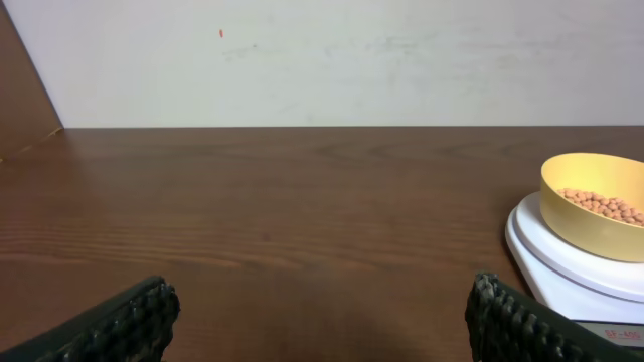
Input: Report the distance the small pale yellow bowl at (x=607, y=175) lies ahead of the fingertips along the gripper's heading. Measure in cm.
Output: 21.7 centimeters.
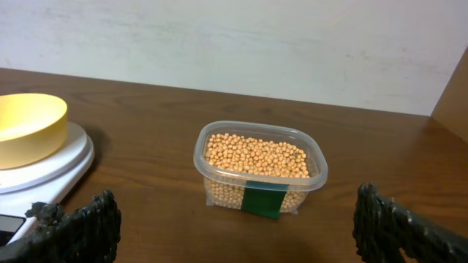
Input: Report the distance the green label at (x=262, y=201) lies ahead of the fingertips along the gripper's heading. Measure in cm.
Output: 14.3 centimeters.
